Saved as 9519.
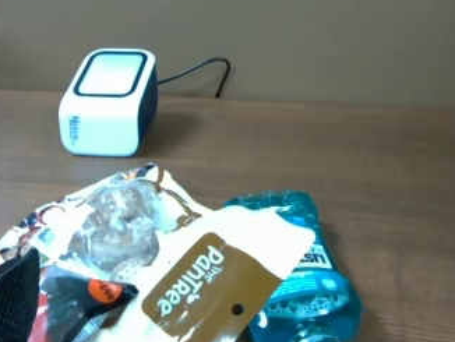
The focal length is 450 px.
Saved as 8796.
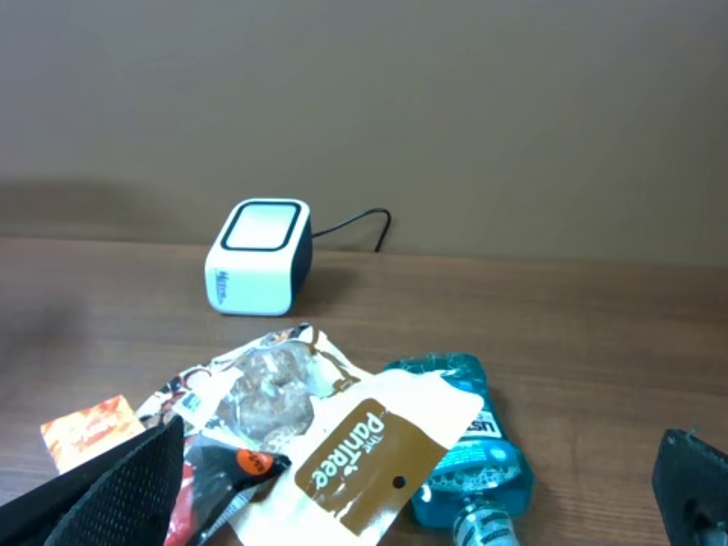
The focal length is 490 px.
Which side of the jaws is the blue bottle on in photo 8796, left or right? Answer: right
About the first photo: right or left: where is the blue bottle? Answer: right
